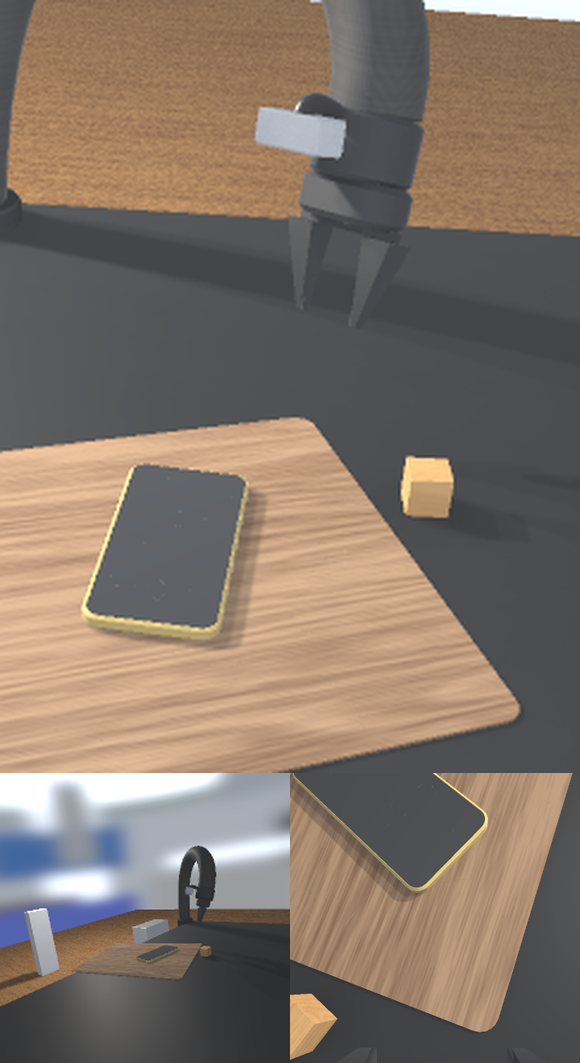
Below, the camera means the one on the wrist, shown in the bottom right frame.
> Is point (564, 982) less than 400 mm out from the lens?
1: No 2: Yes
2: Yes
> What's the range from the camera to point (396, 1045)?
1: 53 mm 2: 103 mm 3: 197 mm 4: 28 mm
3: 197 mm
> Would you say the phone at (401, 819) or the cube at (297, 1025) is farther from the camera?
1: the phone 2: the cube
1: the phone
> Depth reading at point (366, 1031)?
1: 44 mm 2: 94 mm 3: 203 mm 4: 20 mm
3: 203 mm
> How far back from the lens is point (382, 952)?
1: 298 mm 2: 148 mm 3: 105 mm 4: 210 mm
4: 210 mm
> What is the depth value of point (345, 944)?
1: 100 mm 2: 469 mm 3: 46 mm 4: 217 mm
4: 217 mm
